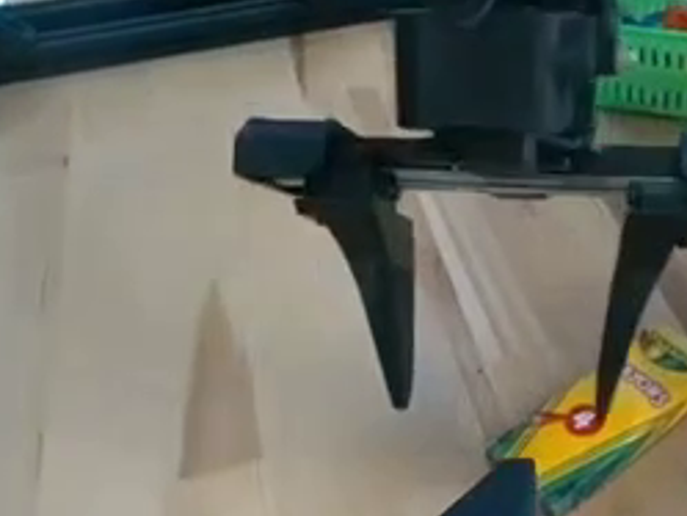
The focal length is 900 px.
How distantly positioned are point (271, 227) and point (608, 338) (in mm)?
221

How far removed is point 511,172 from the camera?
0.298 m

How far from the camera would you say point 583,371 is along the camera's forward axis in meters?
0.358

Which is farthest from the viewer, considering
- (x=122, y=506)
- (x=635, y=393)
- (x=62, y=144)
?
(x=62, y=144)

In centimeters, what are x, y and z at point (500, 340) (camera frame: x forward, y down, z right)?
(38.2, 3.6, 6.8)

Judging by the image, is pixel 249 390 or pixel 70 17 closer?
pixel 249 390

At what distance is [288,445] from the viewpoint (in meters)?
0.359

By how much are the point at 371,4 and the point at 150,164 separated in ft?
0.648

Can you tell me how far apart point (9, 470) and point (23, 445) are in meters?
0.012

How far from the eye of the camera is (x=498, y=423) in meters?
0.347

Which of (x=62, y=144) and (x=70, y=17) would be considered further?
(x=70, y=17)

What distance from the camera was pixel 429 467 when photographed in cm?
33.7

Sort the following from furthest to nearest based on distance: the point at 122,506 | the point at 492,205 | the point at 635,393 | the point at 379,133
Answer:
the point at 379,133 → the point at 492,205 → the point at 122,506 → the point at 635,393

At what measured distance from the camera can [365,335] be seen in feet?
1.308

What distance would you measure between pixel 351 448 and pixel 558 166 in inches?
5.39

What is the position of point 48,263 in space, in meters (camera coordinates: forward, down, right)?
(0.478, 0.004, -0.138)

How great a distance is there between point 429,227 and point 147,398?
153mm

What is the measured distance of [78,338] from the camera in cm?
43.0

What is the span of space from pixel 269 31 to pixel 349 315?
29.0 centimetres

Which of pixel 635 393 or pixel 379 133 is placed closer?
pixel 635 393

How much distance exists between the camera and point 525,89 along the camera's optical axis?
243mm

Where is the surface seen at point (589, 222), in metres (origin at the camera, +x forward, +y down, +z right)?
(0.434, -0.019, 0.122)

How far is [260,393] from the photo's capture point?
0.384 m
